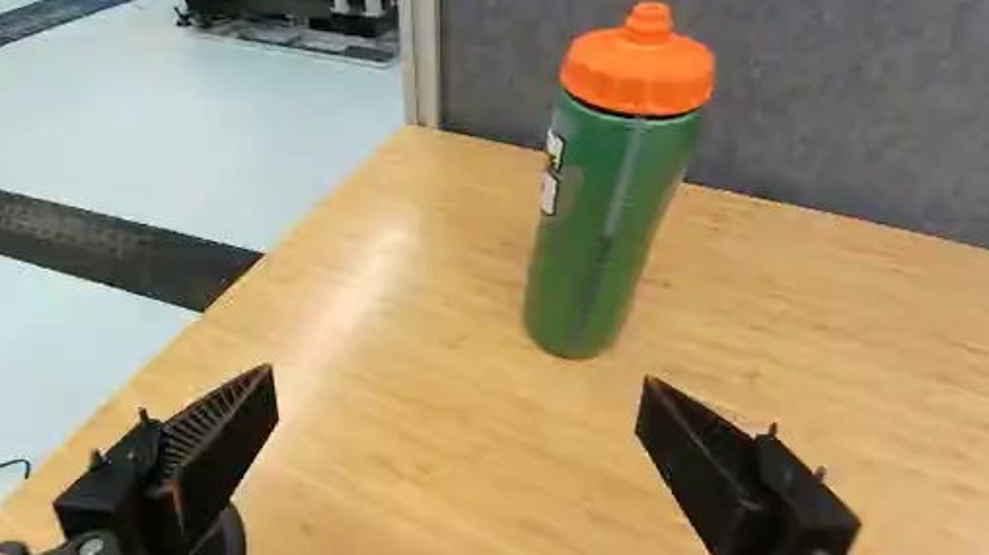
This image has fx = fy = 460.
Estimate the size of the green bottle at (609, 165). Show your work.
Real span ≈ 21.6 cm
Endpoints: (552, 351), (659, 5)
Span in pixels = √((659 - 552)² + (351 - 5)²) = 362 px
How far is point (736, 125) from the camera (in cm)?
47.6
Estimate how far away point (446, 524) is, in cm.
25.8
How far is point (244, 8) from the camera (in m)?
2.576
